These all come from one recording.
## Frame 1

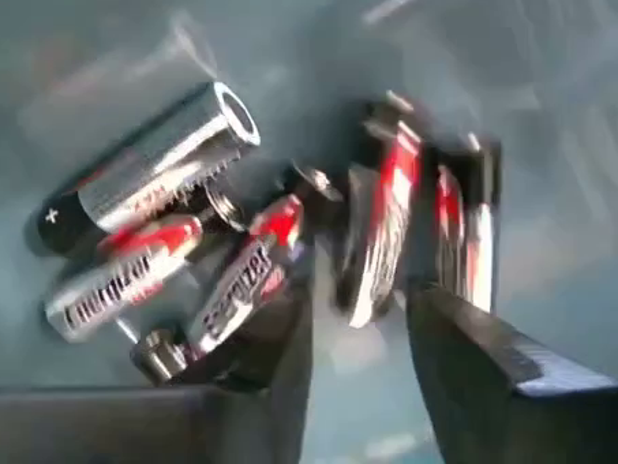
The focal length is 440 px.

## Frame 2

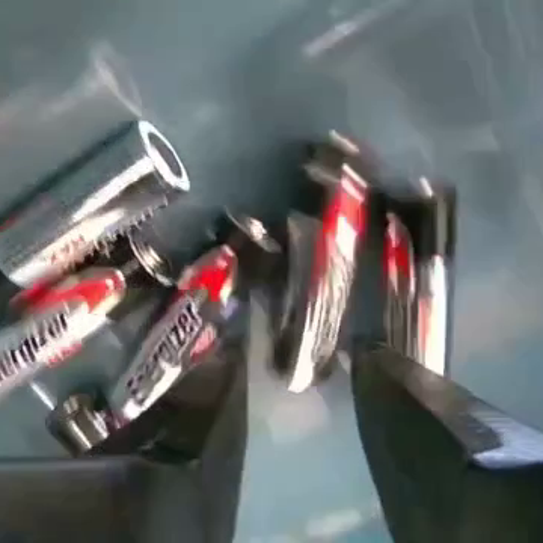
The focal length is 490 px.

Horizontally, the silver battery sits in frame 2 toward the left.
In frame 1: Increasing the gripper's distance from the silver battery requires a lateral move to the right.
